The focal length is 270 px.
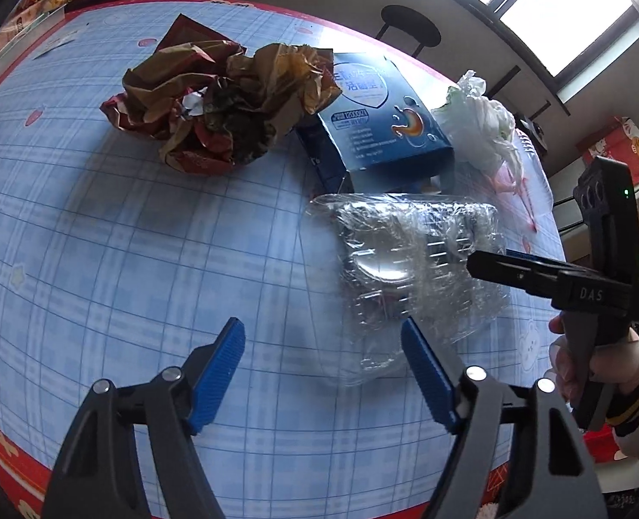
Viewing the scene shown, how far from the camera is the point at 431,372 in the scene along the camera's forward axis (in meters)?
0.078

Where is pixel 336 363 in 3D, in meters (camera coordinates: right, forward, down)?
(0.010, 0.151, 0.063)

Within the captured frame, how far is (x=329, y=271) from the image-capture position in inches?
6.69

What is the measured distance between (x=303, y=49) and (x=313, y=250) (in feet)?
0.440

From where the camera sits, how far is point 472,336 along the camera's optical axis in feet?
0.645

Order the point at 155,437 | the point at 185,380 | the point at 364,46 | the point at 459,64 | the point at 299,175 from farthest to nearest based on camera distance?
1. the point at 459,64
2. the point at 364,46
3. the point at 299,175
4. the point at 185,380
5. the point at 155,437

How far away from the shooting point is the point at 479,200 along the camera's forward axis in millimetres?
270

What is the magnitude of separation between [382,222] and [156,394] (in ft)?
0.450

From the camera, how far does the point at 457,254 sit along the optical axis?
160 mm

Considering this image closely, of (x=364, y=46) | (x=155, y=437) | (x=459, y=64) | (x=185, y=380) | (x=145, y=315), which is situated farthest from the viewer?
(x=459, y=64)

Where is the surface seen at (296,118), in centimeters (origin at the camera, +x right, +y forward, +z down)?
(-1.4, 14.1, -8.3)

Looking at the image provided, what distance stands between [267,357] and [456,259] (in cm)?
13.3

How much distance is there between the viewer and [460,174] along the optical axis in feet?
0.892

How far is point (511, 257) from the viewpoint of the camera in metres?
0.134

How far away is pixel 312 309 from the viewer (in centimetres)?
15.8

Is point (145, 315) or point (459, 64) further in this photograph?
point (459, 64)

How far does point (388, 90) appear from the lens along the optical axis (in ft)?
0.662

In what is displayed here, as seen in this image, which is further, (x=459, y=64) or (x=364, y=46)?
(x=459, y=64)

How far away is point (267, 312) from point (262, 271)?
0.081ft

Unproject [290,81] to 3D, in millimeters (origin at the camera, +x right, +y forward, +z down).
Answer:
(-17, 126, -102)

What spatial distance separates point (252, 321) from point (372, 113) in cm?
18.2

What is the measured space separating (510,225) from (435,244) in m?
0.223

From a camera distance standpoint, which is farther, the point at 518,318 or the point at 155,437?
the point at 518,318
